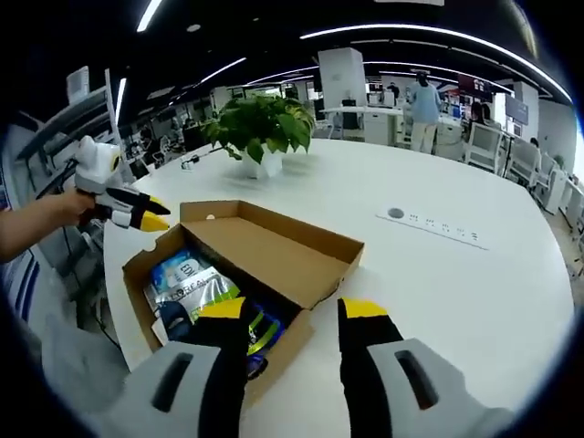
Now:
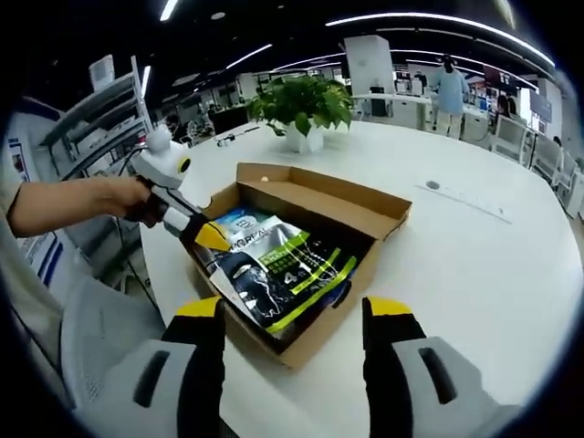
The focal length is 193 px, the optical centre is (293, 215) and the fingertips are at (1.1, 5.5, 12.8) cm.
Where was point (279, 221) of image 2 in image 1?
[216, 272]
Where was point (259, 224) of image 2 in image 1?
[199, 272]
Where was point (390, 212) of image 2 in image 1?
[339, 254]
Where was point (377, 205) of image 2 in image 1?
[326, 247]
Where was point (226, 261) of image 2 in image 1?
[166, 310]
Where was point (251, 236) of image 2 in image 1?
[190, 286]
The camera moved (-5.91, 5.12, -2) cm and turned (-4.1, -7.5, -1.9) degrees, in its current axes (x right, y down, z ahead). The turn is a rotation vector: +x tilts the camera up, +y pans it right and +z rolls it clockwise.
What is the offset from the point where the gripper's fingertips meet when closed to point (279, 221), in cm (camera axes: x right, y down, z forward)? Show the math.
In image 1: (216, 272)
Lens distortion: too large to triangulate
Estimated depth ≈ 29.7 cm
Right of the camera = (x - centre x) * depth / focal length = (279 - 293) * 29.7 / 193 = -2.2 cm
Down from the camera = (y - centre y) * depth / focal length = (221 - 215) * 29.7 / 193 = 0.9 cm
From the fingertips = (right, down, depth) - fingertips = (-2.2, 0.9, 29.7) - (1.1, 5.5, 12.8) = (-3.3, -4.6, 16.9) cm
Between the fingers? no
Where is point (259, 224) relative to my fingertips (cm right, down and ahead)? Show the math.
In image 1: (199, 272)
Lens distortion: too large to triangulate
Estimated depth ≈ 31.0 cm
Right of the camera ≈ -5.4 cm
Down from the camera ≈ 1.3 cm
From the fingertips = (right, down, depth) - fingertips = (-5.4, 1.3, 31.0) - (1.1, 5.5, 12.8) = (-6.5, -4.2, 18.2) cm
Between the fingers? no
